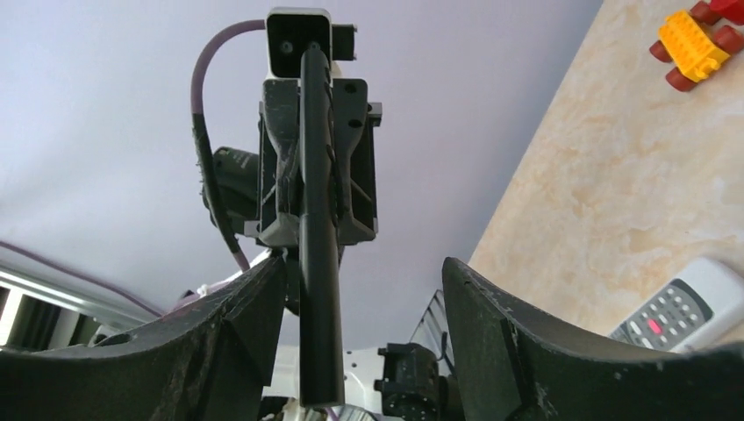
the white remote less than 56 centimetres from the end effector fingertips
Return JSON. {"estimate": true}
